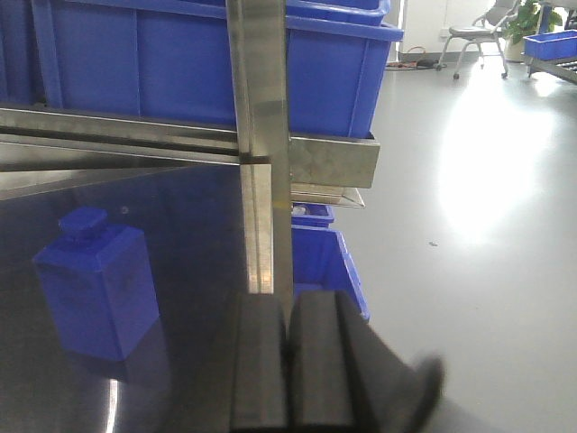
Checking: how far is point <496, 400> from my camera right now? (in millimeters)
I'd say 1106 mm.
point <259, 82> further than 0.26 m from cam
yes
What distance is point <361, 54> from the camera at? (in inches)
It's roughly 23.6 in from the lens.
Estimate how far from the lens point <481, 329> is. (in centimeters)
Approximately 132.0 cm.
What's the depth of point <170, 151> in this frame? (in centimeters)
It's about 57.0 cm away.
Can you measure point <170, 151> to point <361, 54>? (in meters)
Around 0.283 m.
